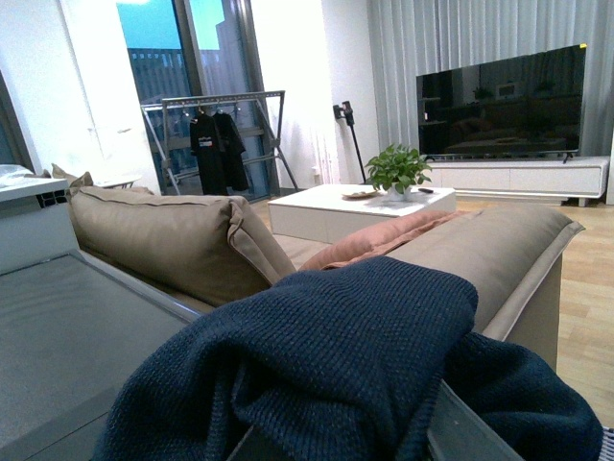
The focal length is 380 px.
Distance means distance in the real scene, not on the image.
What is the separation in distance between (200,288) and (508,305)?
546 mm

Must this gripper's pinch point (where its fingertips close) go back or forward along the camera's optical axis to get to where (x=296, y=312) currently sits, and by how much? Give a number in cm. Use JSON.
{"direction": "back", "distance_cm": 3.2}

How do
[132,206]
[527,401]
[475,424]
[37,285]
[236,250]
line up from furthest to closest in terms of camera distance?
[132,206] → [236,250] → [37,285] → [527,401] → [475,424]

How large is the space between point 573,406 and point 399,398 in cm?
6.2

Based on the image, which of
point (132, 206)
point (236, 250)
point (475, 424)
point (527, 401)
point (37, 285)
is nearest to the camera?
point (475, 424)

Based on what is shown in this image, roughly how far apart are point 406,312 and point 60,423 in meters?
0.240

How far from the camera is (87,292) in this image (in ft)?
1.440

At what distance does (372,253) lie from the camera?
37.72 inches

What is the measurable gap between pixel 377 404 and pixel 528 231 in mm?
930

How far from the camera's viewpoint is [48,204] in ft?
2.046

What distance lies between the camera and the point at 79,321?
0.369 m

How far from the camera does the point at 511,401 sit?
3.67 inches

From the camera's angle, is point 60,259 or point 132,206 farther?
point 132,206

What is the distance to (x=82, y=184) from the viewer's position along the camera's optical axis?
3.758 ft

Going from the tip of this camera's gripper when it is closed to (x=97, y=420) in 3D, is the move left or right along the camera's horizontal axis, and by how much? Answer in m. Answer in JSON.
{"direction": "left", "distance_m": 0.132}

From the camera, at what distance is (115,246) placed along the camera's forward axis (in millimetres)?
849

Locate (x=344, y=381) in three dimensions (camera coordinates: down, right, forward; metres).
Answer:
(0.024, 0.006, 0.062)

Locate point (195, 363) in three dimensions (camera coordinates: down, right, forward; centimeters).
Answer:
(2.5, -2.2, 7.4)

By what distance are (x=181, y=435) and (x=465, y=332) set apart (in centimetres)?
6.3

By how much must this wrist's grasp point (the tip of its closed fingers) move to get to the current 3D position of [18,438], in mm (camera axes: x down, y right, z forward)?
(96, -173, 114)

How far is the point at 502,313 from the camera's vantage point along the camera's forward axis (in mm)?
647

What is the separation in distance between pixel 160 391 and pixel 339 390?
0.039 m

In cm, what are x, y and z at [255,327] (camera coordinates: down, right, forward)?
(1.7, -0.9, 6.9)

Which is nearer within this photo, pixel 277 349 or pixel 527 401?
pixel 277 349

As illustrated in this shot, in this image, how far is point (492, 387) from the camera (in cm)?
9.4

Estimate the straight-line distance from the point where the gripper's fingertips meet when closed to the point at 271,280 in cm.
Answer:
57.6

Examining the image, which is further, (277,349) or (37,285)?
(37,285)
